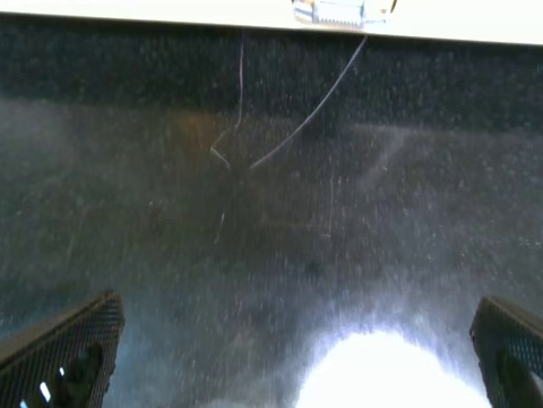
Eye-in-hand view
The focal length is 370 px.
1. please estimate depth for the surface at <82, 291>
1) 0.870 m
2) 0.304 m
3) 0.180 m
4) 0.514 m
2)
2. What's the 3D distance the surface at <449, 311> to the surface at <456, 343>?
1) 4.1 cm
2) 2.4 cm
2)
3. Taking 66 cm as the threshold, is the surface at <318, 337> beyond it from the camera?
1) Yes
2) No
2)
